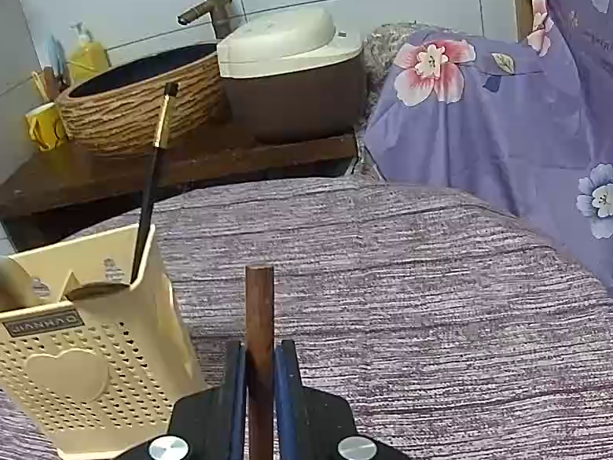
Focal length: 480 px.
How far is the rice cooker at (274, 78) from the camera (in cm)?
77.1
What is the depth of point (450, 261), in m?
0.434
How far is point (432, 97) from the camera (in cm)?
70.4
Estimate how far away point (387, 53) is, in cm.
88.2
